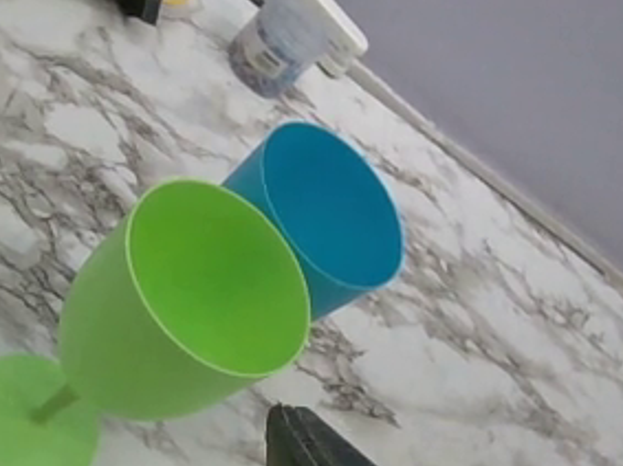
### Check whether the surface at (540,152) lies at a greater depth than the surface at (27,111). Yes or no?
Yes.

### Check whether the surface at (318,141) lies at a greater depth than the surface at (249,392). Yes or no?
No.

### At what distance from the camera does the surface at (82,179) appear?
Around 52.3 cm.

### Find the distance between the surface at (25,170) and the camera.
Around 49.5 cm.

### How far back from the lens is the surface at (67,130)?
Around 53.5 cm.

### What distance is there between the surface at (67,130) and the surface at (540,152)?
Around 52.4 cm.

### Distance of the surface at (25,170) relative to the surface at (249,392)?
Around 19.1 cm.

